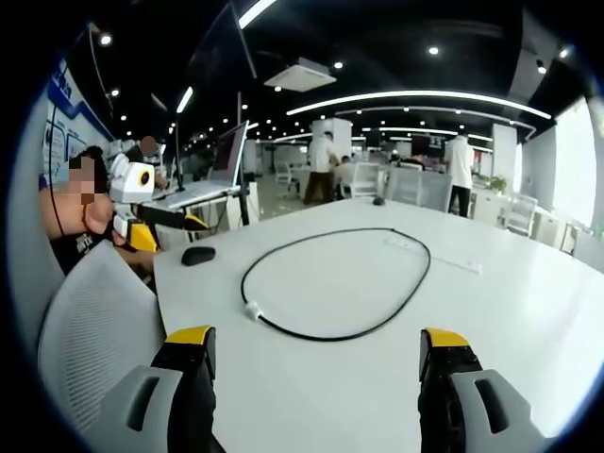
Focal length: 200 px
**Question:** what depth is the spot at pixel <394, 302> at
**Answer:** 0.320 m

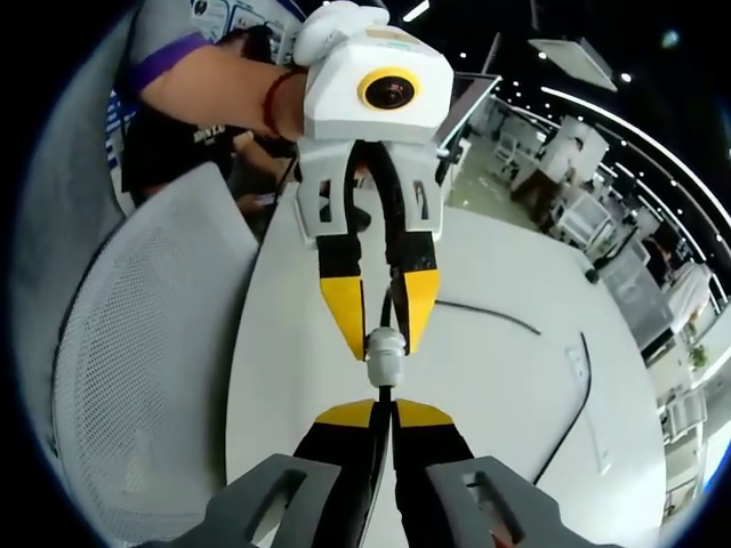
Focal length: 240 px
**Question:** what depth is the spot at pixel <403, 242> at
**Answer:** 0.136 m

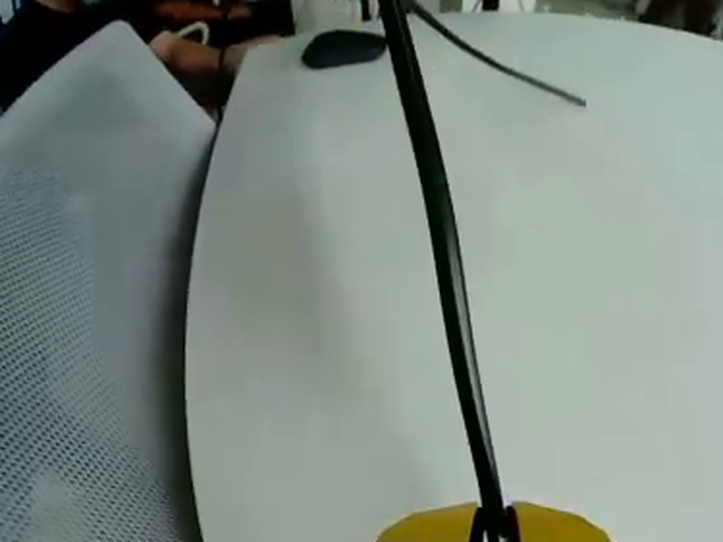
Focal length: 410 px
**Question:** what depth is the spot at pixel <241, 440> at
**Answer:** 0.183 m

